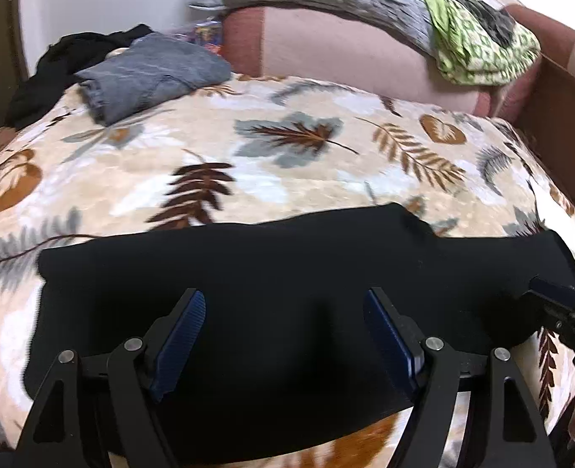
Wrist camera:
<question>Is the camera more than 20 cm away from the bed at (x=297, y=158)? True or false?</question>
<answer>True.</answer>
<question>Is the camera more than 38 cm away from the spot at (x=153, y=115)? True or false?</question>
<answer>False.</answer>
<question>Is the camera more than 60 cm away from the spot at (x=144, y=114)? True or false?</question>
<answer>False.</answer>
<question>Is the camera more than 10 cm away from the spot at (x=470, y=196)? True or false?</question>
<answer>True.</answer>
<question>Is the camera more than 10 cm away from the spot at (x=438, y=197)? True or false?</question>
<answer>True.</answer>
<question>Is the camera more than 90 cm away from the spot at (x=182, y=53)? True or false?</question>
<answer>False.</answer>
